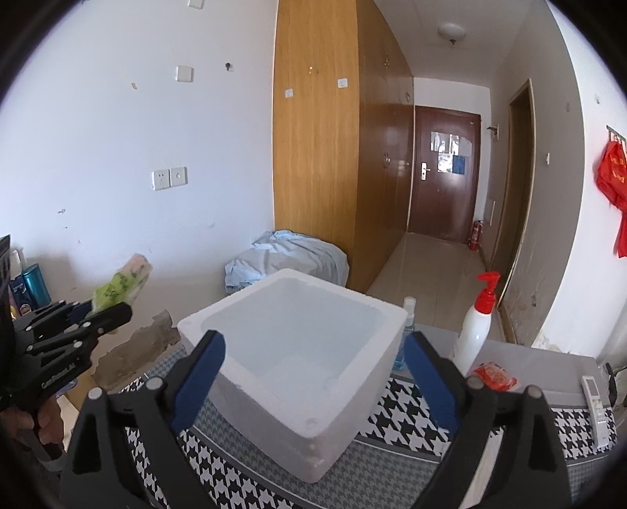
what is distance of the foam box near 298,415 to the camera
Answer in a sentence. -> Its depth is about 0.13 metres.
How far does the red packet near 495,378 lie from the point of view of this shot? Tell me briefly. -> Roughly 0.28 metres from the viewpoint.
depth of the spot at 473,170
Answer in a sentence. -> Its depth is about 2.73 metres.
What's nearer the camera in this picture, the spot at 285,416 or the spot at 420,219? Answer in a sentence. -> The spot at 285,416 is nearer.
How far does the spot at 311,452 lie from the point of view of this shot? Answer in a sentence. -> I'd estimate 0.14 metres.
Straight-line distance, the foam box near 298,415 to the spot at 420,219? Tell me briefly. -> Looks like 3.79 metres.
